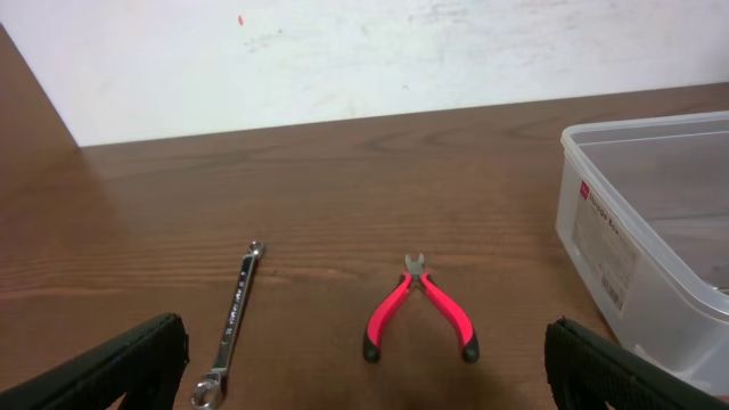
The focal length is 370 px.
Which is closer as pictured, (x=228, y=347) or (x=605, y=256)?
(x=605, y=256)

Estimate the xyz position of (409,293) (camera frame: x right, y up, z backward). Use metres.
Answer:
(0.035, -0.072, -0.305)

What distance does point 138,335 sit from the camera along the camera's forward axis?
0.078 meters

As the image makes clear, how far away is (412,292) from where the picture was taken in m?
0.306

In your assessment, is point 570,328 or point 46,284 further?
point 46,284

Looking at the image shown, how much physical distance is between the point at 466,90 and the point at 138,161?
52.7 cm

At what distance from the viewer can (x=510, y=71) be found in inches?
21.74

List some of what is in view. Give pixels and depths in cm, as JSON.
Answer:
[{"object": "wrench", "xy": [234, 322], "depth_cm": 29.9}, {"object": "red pliers", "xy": [447, 308], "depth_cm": 27.8}, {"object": "container", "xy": [638, 228], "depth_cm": 20.7}]

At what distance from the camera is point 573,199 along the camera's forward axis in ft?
0.959

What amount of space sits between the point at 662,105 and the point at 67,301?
76.2 centimetres

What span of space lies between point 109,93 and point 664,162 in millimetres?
739

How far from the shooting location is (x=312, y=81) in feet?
1.865

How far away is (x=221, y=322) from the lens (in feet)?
1.004

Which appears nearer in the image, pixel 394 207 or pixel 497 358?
pixel 497 358

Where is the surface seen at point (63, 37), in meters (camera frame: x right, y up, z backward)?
(-0.449, 0.249, -0.540)

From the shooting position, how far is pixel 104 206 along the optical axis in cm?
48.0

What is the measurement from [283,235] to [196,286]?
0.311 ft

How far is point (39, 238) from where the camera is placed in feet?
1.441
